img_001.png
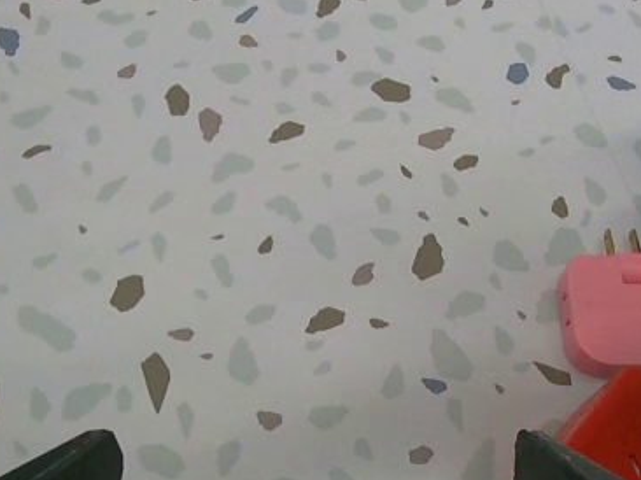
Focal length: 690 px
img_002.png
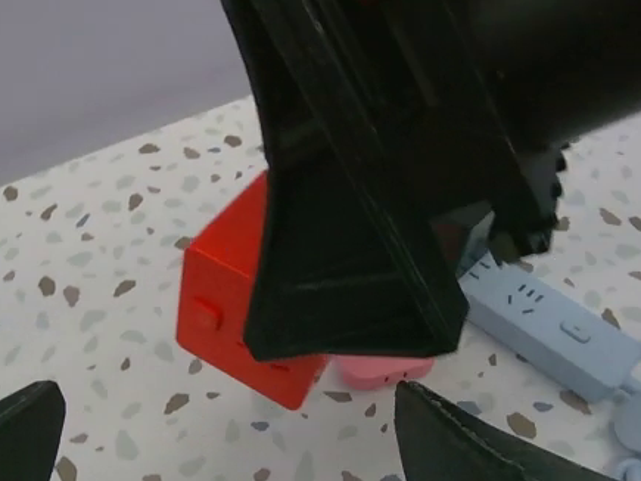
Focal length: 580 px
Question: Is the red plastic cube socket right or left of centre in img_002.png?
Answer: left

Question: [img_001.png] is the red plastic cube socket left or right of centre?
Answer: right

